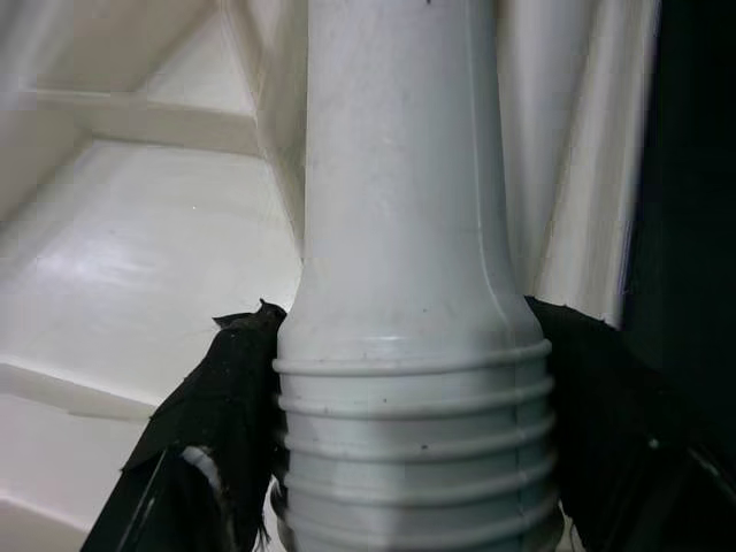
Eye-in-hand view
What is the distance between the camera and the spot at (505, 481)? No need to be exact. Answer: about 6 centimetres
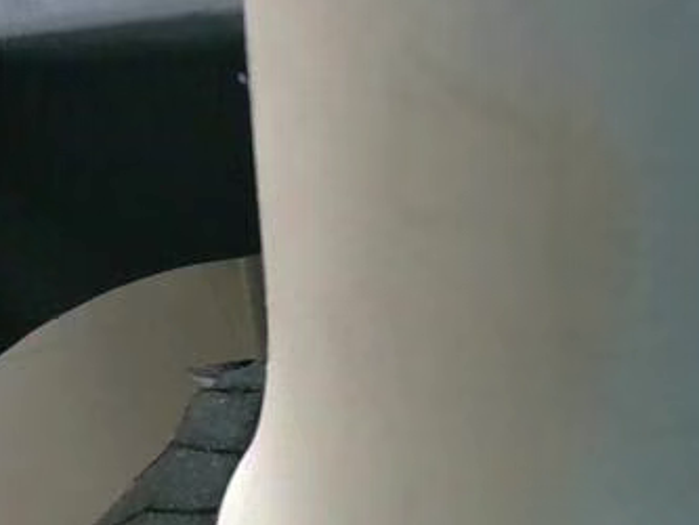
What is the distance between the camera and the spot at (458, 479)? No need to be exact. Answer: about 6 centimetres
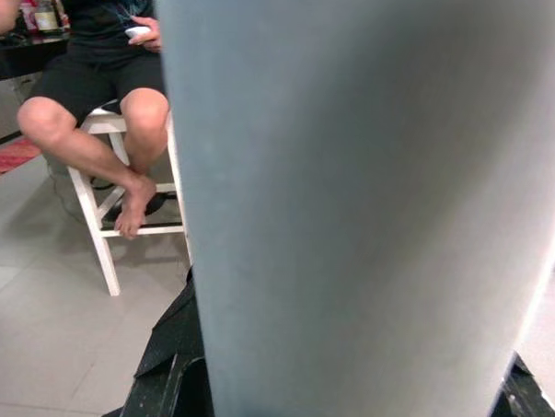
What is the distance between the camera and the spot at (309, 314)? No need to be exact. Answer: about 6 centimetres
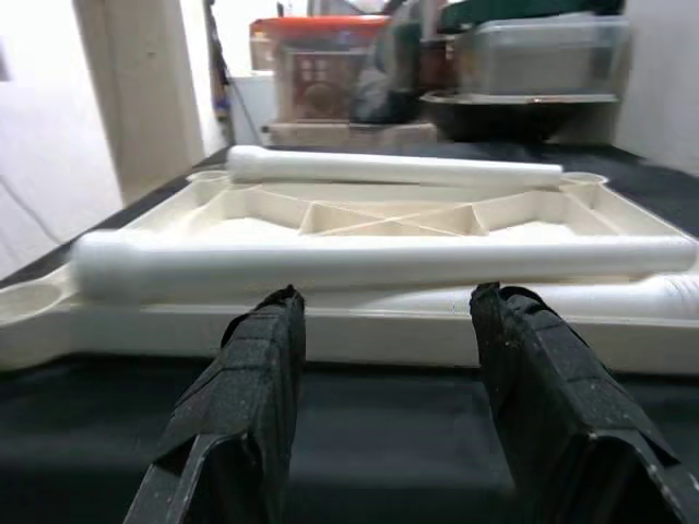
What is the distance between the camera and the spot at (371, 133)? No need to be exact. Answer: about 130 centimetres
